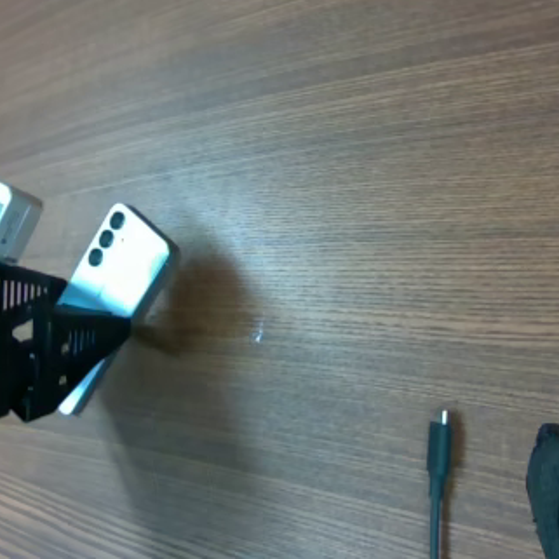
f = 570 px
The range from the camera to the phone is 0.352 m.
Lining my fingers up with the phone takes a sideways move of 0.081 m left.
